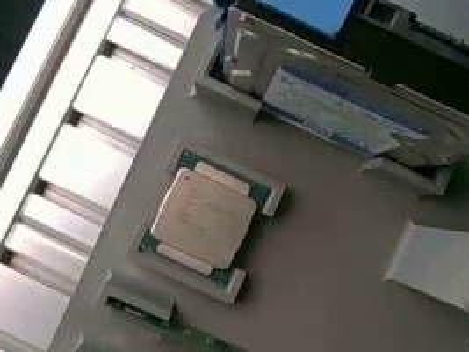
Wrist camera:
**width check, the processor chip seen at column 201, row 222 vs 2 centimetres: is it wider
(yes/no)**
yes

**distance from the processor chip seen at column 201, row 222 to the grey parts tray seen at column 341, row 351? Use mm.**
Somewhere around 98 millimetres.

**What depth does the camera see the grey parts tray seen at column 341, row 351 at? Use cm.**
35.4 centimetres, roughly.

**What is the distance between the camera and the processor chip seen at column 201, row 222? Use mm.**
Somewhere near 339 millimetres.

